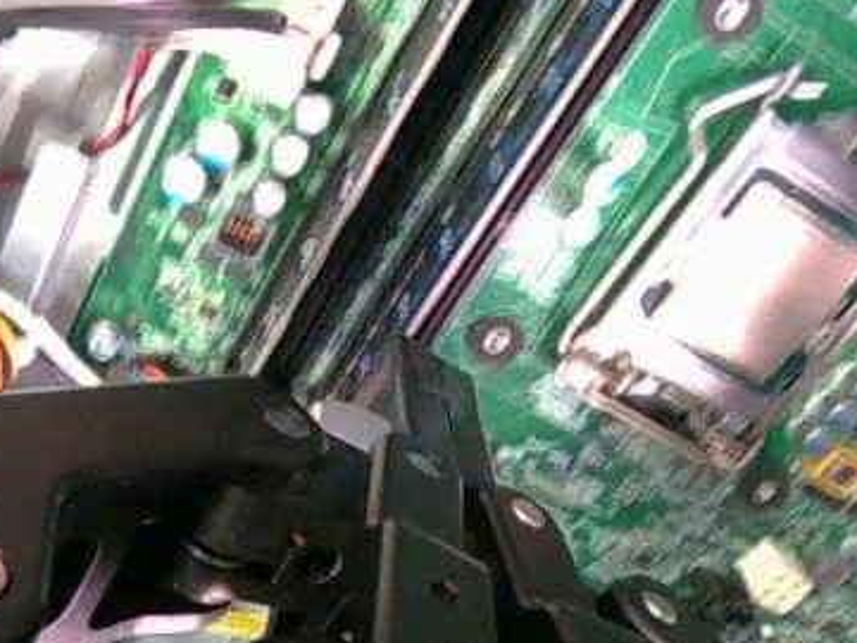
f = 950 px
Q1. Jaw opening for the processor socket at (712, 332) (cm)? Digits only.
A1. 6.7

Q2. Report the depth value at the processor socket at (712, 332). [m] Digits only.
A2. 0.195

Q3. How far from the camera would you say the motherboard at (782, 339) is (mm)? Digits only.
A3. 195

